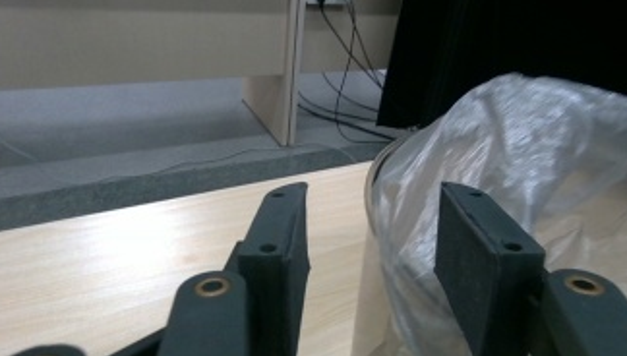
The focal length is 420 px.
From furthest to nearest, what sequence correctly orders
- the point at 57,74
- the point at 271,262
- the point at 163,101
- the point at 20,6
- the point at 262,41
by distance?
the point at 163,101
the point at 262,41
the point at 57,74
the point at 20,6
the point at 271,262

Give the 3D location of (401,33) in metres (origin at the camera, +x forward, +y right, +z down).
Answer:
(1.490, 0.317, -0.515)

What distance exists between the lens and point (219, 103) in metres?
2.158

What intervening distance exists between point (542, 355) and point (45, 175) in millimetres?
1726

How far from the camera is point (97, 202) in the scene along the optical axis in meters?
1.402

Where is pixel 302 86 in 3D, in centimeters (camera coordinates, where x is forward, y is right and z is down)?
(239.1, -5.5, -51.8)

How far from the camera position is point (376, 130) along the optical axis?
2.037 m

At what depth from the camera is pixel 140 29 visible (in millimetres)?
1351

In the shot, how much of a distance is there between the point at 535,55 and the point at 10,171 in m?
1.761

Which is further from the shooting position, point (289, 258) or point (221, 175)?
point (221, 175)

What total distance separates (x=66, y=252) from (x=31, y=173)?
1.411m

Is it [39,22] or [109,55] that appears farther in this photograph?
[109,55]

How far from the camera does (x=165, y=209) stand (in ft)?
1.281

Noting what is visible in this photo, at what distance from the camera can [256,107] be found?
2025mm

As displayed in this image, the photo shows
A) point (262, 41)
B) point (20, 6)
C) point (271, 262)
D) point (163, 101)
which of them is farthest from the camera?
point (163, 101)

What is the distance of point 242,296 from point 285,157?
169.5 centimetres

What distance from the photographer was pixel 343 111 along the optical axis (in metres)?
2.162

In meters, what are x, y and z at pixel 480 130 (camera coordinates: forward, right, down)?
(0.173, 0.071, -0.020)

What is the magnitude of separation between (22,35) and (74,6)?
16.6 cm

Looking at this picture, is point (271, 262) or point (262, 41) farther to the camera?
point (262, 41)

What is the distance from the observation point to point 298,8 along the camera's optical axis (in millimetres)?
1487

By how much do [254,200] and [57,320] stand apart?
0.615 feet

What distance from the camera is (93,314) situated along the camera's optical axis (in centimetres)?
28.7
